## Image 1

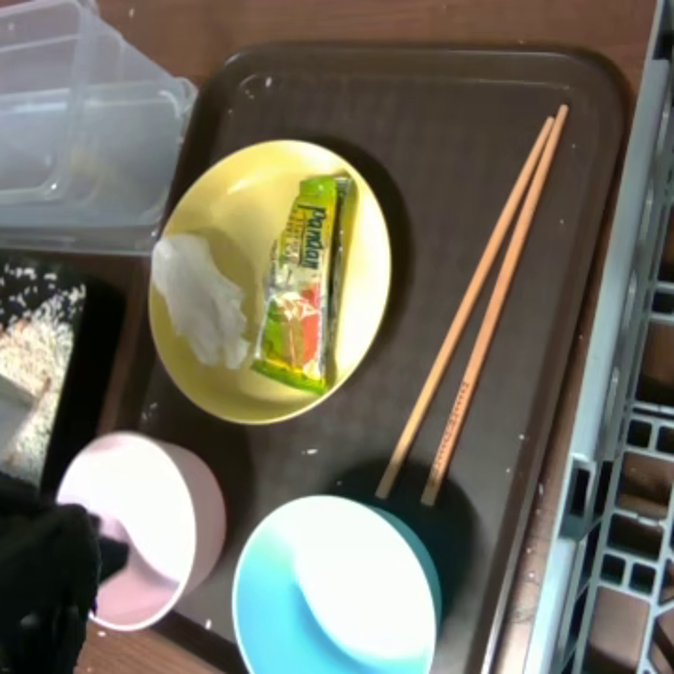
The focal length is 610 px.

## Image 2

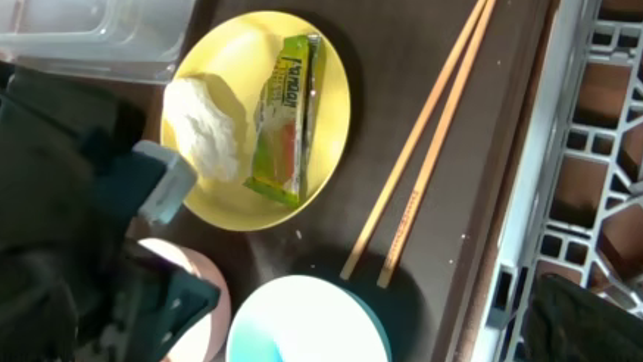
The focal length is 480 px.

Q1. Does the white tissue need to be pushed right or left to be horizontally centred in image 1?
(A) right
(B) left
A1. A

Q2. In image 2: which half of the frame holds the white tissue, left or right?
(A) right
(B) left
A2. B

